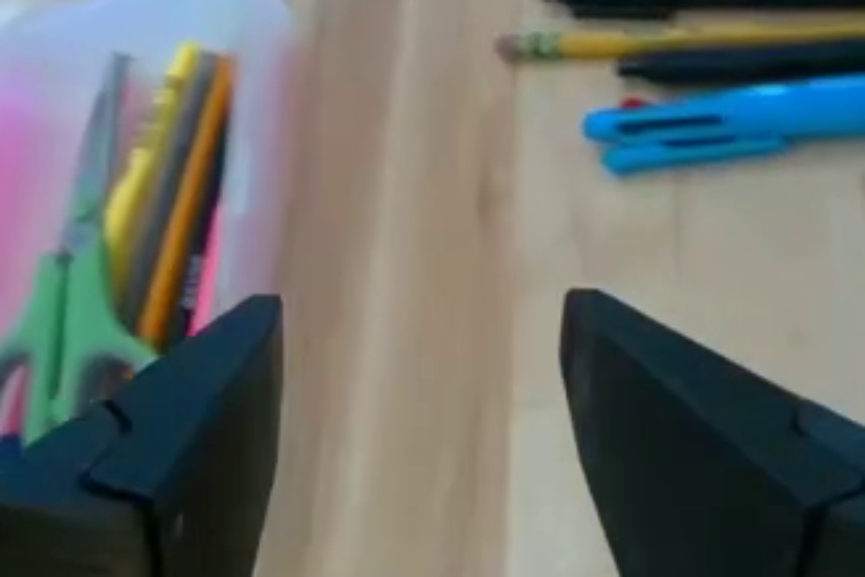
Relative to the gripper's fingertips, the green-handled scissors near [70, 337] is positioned 99mm to the left, 81mm down and 140mm forward.
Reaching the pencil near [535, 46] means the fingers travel 48mm to the right, 5mm up and 173mm forward.
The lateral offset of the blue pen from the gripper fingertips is 91mm to the right.
